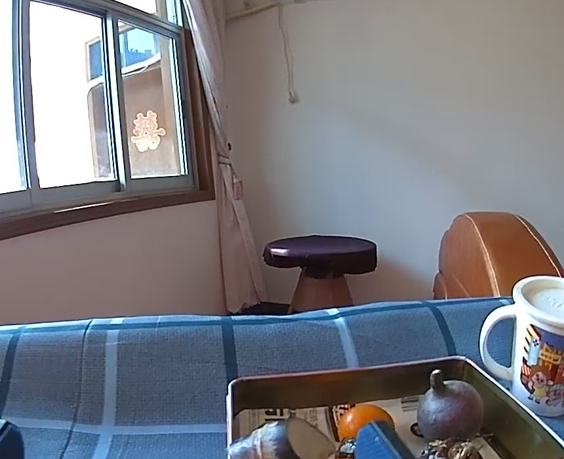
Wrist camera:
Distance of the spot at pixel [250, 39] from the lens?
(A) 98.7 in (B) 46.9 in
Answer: A
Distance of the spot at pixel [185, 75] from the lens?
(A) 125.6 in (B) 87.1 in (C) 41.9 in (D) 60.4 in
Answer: B
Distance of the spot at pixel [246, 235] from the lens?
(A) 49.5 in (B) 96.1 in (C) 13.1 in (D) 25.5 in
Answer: B
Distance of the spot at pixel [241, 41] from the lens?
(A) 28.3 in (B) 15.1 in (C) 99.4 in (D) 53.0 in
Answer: C
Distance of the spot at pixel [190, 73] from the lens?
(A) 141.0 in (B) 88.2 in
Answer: B
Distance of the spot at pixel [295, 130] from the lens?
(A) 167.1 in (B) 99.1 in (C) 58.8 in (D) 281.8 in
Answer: B
